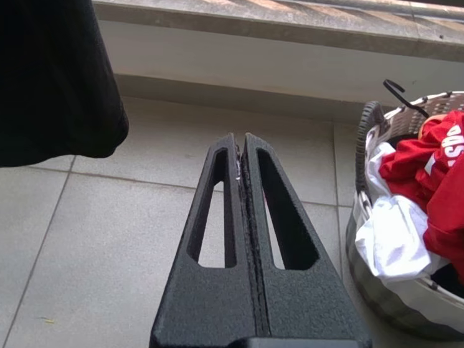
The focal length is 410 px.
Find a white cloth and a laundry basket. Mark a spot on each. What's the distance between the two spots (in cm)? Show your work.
White cloth: at (390, 244), depth ≈ 46.8 cm
Laundry basket: at (415, 304), depth ≈ 53.7 cm
Offset across the image ≈ 11.7 cm
Depth offset = 53.7 - 46.8 = 6.9 cm
Distance = sqrt(offset across the image^2 + depth offset^2) = sqrt(11.7^2 + 6.9^2) = 13.6 cm
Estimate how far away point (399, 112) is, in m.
0.603
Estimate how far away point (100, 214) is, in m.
0.869
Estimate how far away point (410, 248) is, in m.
0.462
